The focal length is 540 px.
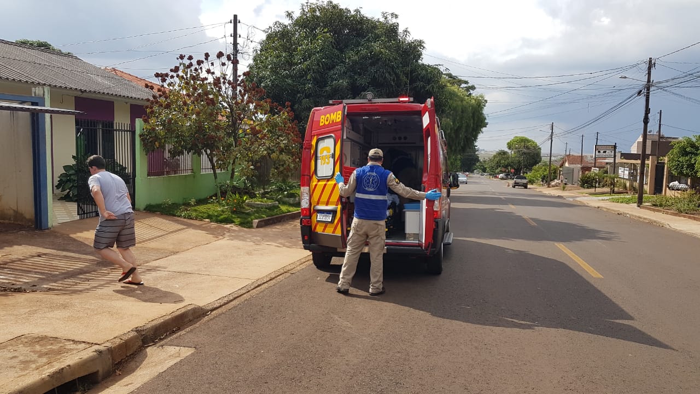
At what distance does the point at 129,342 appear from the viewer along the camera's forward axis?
15.4ft

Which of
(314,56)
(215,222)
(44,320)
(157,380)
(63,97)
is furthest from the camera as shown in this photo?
(314,56)

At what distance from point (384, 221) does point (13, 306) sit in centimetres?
420

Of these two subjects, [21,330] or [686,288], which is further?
[686,288]

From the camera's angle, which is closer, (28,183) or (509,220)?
(28,183)

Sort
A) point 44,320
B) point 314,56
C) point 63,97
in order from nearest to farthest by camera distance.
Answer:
point 44,320 < point 63,97 < point 314,56

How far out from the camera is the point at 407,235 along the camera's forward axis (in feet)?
24.3

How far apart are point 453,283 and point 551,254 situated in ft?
12.3

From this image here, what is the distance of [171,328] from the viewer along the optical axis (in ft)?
17.6

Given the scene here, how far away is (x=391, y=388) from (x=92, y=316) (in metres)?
3.14

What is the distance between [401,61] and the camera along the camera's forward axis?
819 inches

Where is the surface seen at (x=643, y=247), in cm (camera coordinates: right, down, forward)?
(653, 111, 1202)

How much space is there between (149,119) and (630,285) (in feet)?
36.9

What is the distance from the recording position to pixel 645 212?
23.4 meters

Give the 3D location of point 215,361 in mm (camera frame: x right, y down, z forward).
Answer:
(-1118, 1368, 4484)

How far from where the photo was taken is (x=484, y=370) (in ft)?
14.4

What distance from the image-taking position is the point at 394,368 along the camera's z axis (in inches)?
172

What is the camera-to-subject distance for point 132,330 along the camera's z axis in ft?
16.1

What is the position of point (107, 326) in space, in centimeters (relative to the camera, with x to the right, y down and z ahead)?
(-223, 119, 497)

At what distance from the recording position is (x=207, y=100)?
1338cm

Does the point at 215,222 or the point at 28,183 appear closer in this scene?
the point at 28,183

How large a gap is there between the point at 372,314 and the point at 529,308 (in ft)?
6.14

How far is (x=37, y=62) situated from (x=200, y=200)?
6433 millimetres
